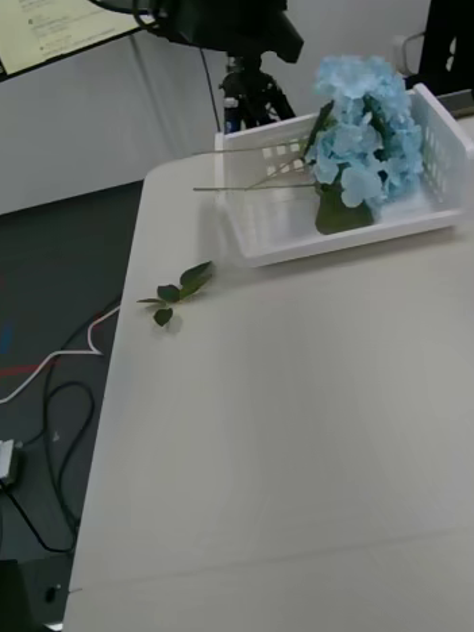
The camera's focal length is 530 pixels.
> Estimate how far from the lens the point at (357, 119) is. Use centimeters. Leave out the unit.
78.7
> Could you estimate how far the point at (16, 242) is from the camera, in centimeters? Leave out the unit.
260.5
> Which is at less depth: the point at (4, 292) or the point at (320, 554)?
point at (320, 554)
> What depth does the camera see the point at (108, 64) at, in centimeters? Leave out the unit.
229.4
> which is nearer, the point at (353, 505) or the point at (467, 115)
point at (353, 505)
